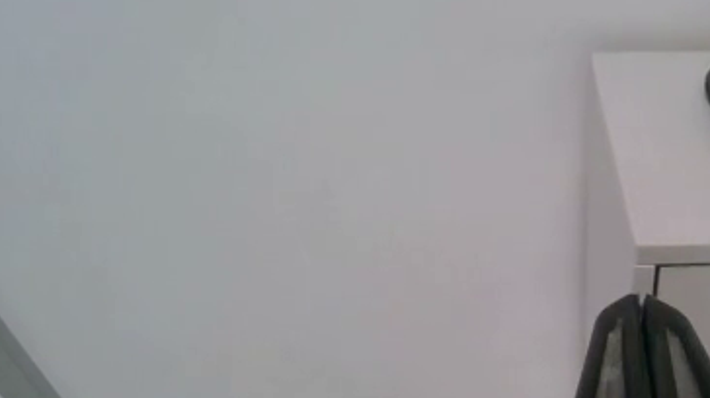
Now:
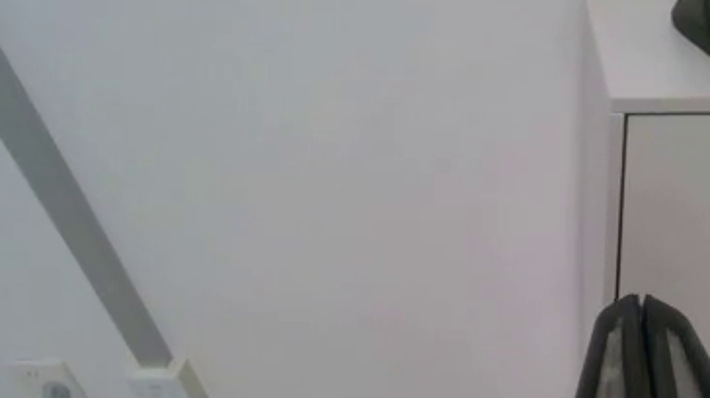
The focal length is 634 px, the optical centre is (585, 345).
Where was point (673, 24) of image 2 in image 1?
[709, 100]
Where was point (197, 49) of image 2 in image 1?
[98, 113]
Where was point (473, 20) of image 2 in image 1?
[446, 76]
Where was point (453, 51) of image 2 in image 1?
[422, 114]
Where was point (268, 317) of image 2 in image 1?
out of view
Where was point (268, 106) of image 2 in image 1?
[193, 179]
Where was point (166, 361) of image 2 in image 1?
out of view
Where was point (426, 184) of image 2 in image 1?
[393, 267]
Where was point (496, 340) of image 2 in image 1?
out of view
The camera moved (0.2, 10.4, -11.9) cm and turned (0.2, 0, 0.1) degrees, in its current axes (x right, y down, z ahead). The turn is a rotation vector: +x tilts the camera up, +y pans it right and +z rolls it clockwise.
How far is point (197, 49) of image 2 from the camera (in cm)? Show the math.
In image 1: (98, 113)
Lens distortion: small
With the camera's turn undone = (98, 113) rotated by (-0.2, 0, -0.1) degrees = (98, 116)
Shift in x = 98 - 197 = -99 px
Pixels from centre = 98 - 585 = -487 px
Depth = (focal length * move right - pixels from centre * move ahead) / shift = (634 * 0.2 - (-487) * (-11.9)) / (-99) = (126.8 - 5795.3) / (-99) = -5668.5 / (-99) = 57.3 cm
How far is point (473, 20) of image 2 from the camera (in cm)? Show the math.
In image 1: (446, 76)
Lens distortion: small
With the camera's turn undone = (446, 76) rotated by (-0.2, 0, -0.1) degrees = (446, 79)
Shift in y = 79 - 20 = 59 px
Pixels from centre = 79 - 345 = -266 px
Depth = (focal length * move down - pixels from centre * move ahead) / shift = (634 * 10.4 - (-266) * (-11.9)) / 59 = (6593.6 - 3165.4) / 59 = 3428.2 / 59 = 58.1 cm
